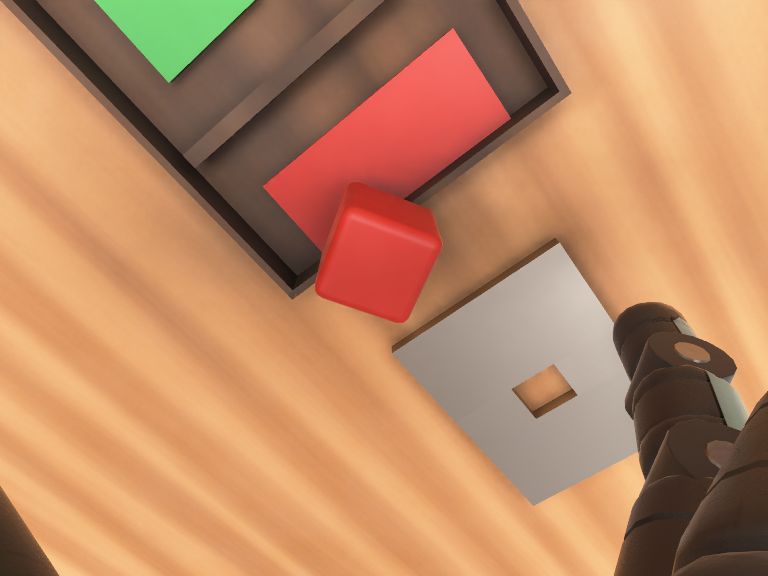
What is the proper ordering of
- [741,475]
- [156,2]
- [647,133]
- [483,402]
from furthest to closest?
[483,402], [647,133], [156,2], [741,475]

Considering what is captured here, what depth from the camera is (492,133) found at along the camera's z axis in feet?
0.642

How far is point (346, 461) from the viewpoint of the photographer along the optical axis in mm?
285

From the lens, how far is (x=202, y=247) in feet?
0.750

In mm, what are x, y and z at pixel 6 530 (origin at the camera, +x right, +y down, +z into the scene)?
(-44, 28, 61)

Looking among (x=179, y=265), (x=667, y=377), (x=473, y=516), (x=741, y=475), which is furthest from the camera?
(x=473, y=516)

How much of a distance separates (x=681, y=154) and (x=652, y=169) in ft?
0.040

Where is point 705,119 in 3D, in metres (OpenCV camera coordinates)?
(0.127, -0.067, 0.208)

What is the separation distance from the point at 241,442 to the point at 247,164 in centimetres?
15.1

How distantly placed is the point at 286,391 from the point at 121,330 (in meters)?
0.083

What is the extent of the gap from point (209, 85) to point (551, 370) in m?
0.199

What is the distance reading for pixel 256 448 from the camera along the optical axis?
0.280 metres

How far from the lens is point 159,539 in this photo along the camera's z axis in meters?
0.310

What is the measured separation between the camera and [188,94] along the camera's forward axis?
0.633 feet

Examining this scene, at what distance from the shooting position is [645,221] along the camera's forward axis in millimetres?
226

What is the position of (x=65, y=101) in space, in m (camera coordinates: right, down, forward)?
(-0.122, -0.071, 0.201)

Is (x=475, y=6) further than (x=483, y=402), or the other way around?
(x=483, y=402)

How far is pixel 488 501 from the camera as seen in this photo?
30.1 cm

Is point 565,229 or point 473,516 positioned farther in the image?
point 473,516

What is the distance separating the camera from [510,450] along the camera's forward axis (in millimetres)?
276

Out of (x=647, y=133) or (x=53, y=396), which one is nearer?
(x=647, y=133)

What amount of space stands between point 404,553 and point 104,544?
0.179 metres

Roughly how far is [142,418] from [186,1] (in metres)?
0.197
